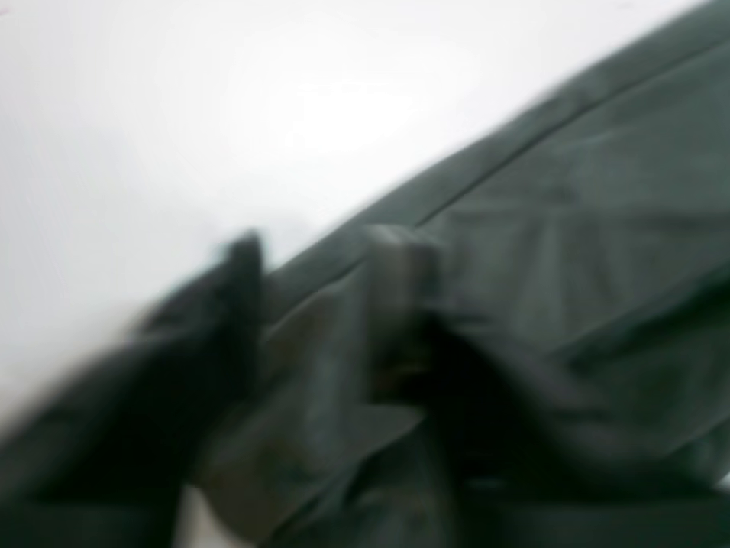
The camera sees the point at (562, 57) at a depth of 161 millimetres.
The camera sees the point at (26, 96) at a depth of 207 millimetres.
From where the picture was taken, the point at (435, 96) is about 169 millimetres away.
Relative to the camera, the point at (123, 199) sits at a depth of 194 millimetres.
